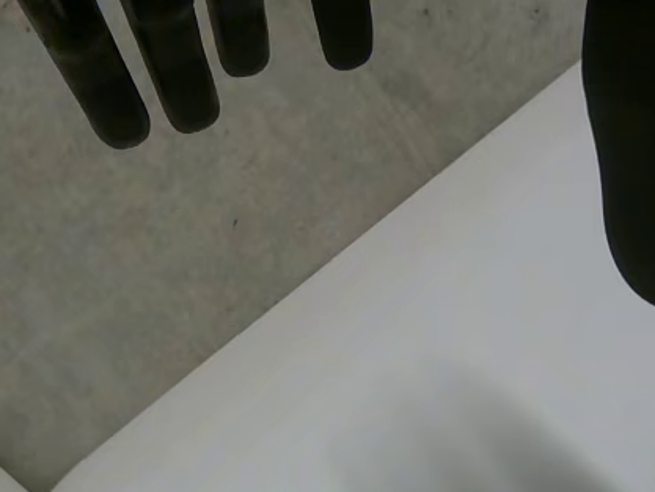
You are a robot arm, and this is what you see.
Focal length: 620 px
Question: Point (x=418, y=348) — depth? [centimetres]
Answer: Its depth is about 40.9 cm.

Question: From where the camera sits, does point (x=550, y=384) lie nearer than point (x=79, y=417)? (Y/N)
Answer: Y

Question: Please compute the straight-line distance between point (x=314, y=475) and point (x=544, y=124). [centimetres]
Answer: My estimate is 41.7 cm.

Question: How much more remote from the camera is point (x=225, y=274) than point (x=314, y=475)? [centimetres]
Answer: Looks like 32.0 cm.

Question: how far is point (x=79, y=417) from point (x=550, y=384) in real life
[centimetres]
Answer: Straight line: 55.5 cm.

Question: Guess how far point (x=544, y=124) is from the lens. [centimetres]
Answer: It's 60.7 cm away.

Question: Point (x=63, y=43) — depth? [centimetres]
Answer: The depth is 11.0 cm.

